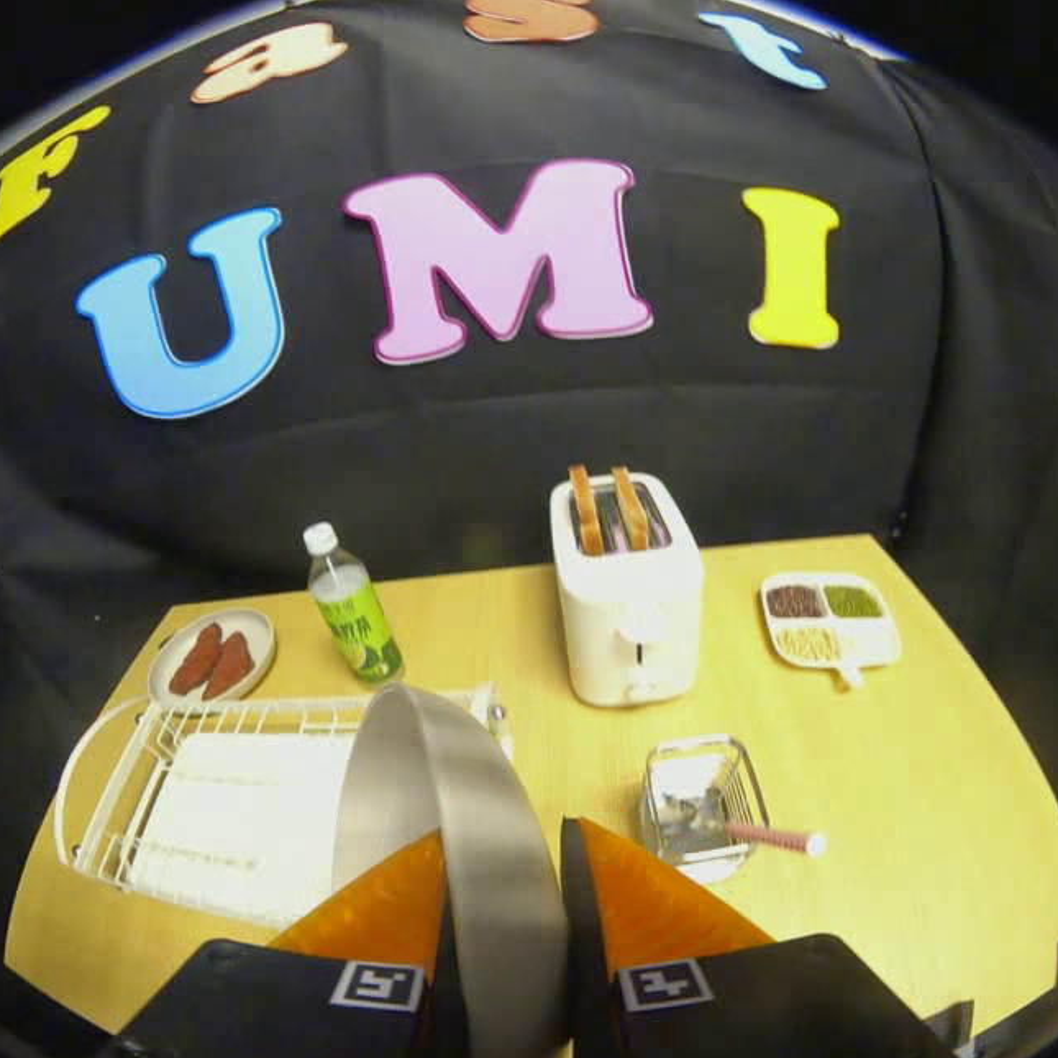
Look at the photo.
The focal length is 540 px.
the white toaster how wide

11.6 cm

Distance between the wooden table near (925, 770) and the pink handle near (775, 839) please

22.5 cm

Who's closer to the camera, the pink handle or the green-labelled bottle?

The pink handle

